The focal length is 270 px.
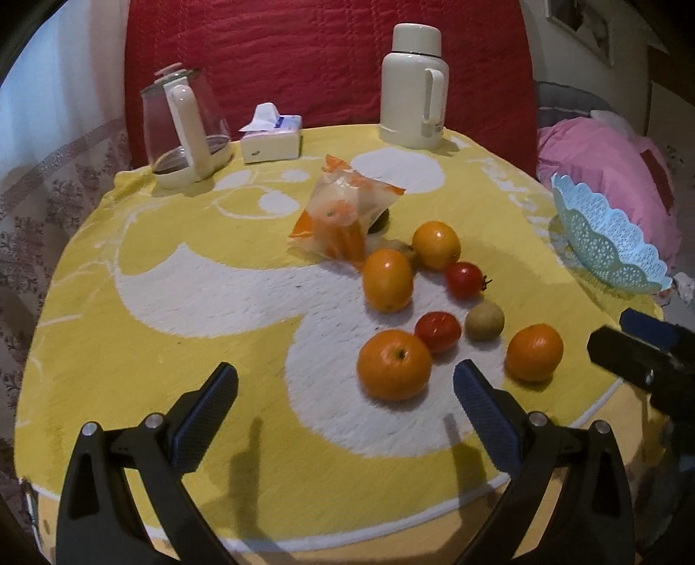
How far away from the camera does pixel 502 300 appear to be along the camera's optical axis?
0.616 feet

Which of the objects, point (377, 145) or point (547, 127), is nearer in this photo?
point (377, 145)

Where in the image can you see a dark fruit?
(379, 221)

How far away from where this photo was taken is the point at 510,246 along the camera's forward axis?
0.23m

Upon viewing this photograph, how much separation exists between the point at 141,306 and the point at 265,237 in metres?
0.14

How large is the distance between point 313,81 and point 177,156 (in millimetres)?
646

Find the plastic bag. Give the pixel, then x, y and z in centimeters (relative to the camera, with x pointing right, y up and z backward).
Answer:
(341, 217), at (-0.3, 5.1, -19.3)

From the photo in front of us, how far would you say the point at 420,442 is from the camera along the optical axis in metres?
0.12

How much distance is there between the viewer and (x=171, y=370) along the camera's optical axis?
150 millimetres

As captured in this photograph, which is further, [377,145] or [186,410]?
[377,145]

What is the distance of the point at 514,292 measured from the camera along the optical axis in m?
0.19

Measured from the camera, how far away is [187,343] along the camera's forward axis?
0.17 meters

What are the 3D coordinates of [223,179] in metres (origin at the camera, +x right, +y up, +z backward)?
(-0.179, 0.158, -0.344)

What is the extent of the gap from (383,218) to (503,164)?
333mm

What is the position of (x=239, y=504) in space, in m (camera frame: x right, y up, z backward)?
(-0.054, -0.112, -0.095)

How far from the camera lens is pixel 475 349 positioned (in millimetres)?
161

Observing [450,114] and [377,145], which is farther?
[450,114]

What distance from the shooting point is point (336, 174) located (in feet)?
0.68

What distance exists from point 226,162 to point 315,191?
28.7cm
